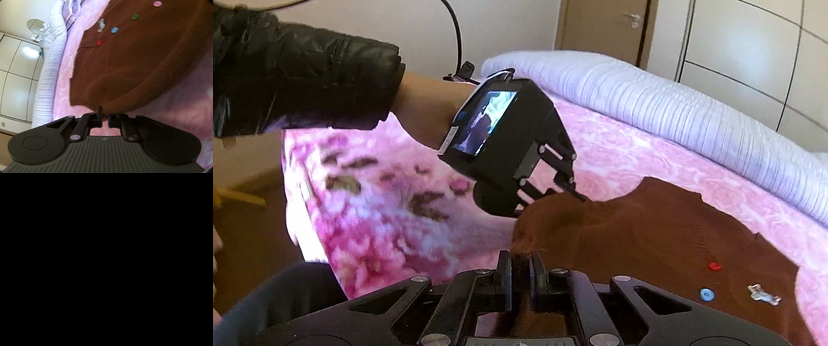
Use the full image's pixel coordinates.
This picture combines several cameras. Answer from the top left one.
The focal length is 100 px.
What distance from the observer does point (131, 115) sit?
0.463 ft

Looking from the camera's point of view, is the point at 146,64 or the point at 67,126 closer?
the point at 67,126

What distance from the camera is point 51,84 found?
0.593 metres

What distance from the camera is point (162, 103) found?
11.3cm

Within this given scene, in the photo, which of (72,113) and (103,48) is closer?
(103,48)

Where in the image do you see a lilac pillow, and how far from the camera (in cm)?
[71,16], 73.7 cm

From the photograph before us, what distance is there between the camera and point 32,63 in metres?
1.606

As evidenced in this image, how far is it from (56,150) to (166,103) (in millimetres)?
128

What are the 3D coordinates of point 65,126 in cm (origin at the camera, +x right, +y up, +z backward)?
(-3.2, -3.5, -7.3)

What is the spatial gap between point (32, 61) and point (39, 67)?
0.222 m

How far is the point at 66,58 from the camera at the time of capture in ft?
1.930

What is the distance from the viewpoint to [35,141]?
47mm

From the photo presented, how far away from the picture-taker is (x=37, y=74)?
65.28 inches

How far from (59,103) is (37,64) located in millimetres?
1744

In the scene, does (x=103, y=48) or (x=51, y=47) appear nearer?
(x=103, y=48)

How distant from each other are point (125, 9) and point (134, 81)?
0.205 m

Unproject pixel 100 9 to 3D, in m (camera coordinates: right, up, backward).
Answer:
(-0.021, 0.381, -0.393)

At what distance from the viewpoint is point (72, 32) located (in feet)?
2.294
